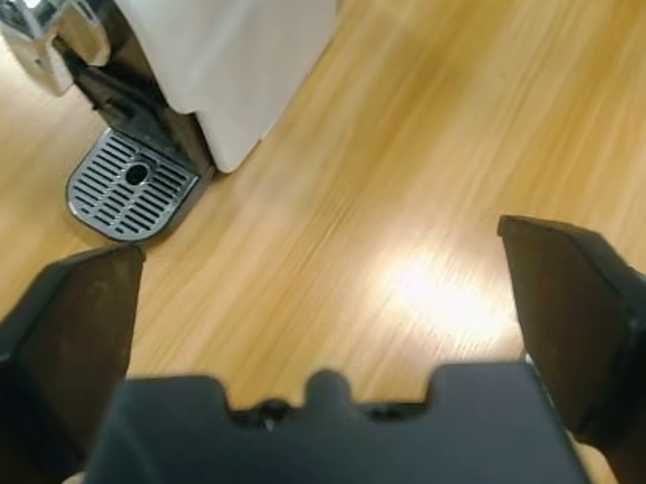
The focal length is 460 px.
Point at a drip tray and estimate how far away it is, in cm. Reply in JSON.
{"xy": [126, 192], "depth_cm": 35.1}
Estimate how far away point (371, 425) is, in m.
0.05
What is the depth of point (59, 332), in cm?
8.5
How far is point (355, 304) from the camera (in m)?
0.36
